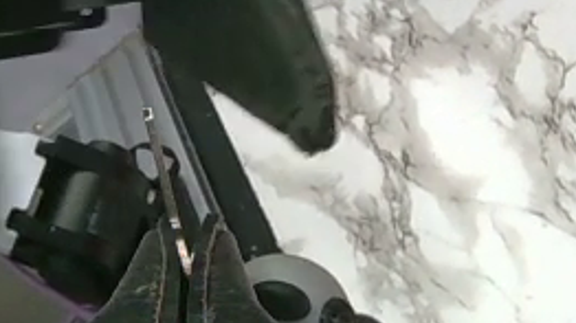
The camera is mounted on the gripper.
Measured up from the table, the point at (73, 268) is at 0.115 m.
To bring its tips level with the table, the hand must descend 0.324 m.
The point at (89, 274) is 0.106 m above the table.
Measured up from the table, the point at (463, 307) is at 0.000 m.
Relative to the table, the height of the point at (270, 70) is 0.337 m.
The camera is 0.427 m above the table.
